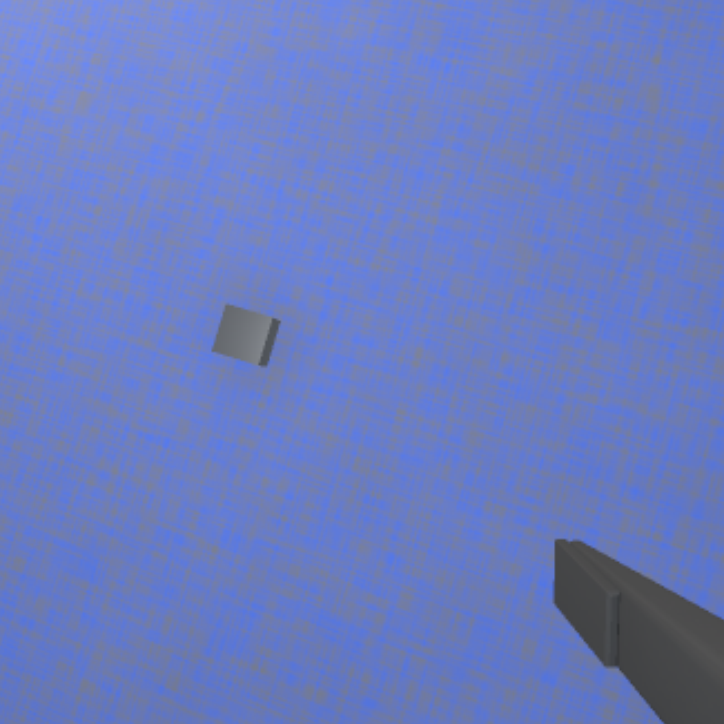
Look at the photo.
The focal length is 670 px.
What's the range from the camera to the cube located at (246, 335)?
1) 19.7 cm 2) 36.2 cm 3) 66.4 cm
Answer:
2
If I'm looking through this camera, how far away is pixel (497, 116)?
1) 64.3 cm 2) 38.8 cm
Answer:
2
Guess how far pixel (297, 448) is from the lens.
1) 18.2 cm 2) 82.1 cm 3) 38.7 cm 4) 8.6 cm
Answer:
3
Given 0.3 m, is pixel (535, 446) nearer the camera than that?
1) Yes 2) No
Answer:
2
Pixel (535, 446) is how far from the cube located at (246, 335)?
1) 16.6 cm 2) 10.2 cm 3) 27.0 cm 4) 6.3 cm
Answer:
1
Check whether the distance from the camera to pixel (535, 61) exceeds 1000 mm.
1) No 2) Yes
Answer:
1
